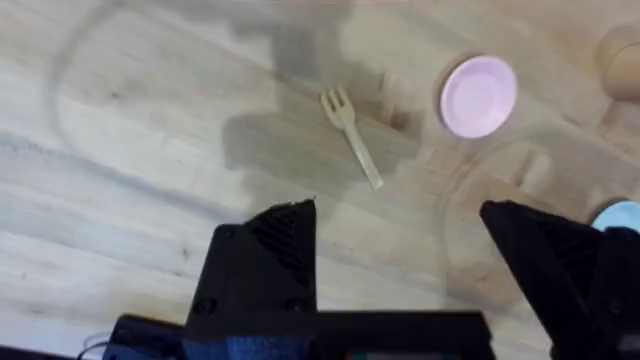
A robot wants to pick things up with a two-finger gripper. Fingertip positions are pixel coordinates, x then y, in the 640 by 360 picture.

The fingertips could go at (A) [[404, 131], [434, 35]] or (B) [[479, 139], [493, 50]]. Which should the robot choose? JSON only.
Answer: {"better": "B", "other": "misses"}

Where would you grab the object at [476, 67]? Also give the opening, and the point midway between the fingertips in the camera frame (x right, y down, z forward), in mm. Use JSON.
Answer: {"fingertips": [[458, 140], [489, 50]], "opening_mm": 90, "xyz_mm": [155, -86, 363]}

